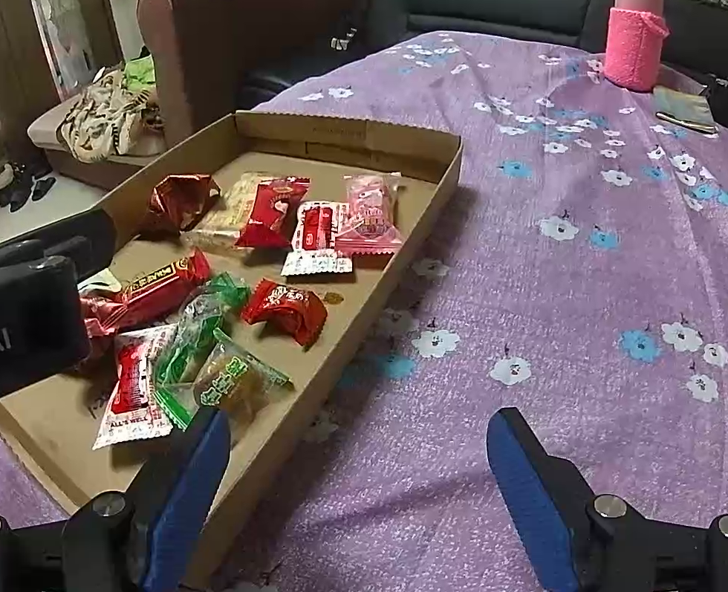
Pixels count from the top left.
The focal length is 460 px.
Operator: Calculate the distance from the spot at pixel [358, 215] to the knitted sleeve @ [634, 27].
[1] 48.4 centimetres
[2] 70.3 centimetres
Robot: 1
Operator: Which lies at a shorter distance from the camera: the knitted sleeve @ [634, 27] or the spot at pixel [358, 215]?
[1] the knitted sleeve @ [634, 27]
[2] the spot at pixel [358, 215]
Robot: 2
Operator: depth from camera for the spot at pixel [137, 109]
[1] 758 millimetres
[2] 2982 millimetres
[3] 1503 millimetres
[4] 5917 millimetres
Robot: 3
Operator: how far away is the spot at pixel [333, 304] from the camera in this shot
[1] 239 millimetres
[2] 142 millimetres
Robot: 1
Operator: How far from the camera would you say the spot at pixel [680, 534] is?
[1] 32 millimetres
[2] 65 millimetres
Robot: 2
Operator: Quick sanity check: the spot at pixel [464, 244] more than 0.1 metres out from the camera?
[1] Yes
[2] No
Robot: 1
